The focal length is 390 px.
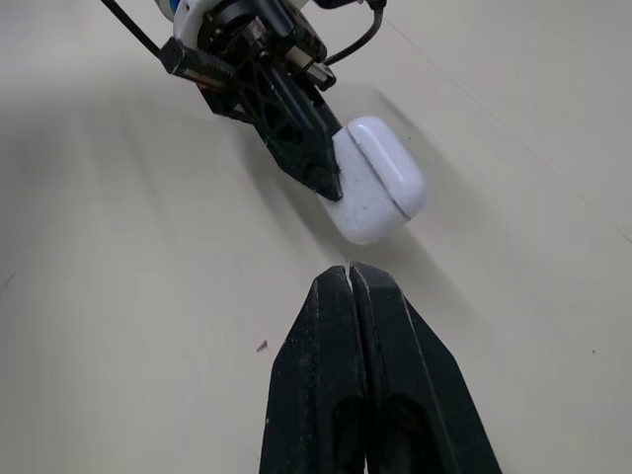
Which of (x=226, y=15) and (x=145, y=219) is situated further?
(x=145, y=219)

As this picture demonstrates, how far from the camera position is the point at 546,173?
270mm

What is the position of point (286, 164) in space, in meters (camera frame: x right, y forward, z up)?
(-0.015, 0.181, 0.035)

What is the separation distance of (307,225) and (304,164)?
72mm

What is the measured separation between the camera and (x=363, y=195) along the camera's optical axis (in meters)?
0.166

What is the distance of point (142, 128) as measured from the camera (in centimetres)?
28.2

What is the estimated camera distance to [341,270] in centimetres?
9.0

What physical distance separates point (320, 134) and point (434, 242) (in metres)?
0.109

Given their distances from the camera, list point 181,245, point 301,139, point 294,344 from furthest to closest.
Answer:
point 181,245 > point 301,139 > point 294,344

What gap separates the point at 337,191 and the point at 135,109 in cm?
20.9

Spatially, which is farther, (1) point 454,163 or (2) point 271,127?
(1) point 454,163

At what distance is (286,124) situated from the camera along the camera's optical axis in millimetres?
174

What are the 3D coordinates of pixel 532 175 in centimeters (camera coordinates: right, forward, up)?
(15.1, 26.9, 4.5)

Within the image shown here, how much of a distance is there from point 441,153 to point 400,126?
0.128ft

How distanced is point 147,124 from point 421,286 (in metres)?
0.227

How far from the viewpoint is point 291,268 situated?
224mm

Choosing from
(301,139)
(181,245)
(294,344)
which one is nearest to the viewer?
(294,344)

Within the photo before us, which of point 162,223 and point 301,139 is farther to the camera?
point 162,223

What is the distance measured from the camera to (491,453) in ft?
0.181

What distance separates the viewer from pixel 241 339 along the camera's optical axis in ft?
0.653

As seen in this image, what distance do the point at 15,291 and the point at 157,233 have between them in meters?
0.081

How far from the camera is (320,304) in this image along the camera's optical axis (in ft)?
0.246

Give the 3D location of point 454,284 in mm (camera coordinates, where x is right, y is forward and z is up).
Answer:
(78, 220, -26)
